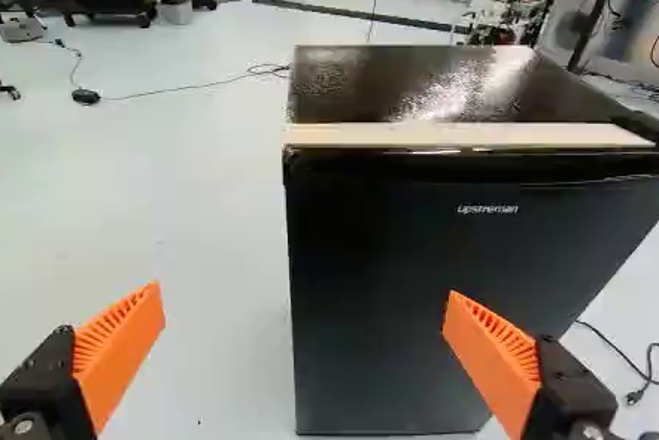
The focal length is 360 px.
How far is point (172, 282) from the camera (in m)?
1.21
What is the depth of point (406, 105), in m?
0.47
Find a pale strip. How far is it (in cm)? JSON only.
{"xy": [467, 136], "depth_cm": 41.0}
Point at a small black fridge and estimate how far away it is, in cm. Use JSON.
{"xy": [413, 248], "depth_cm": 45.1}
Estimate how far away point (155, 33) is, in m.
3.64
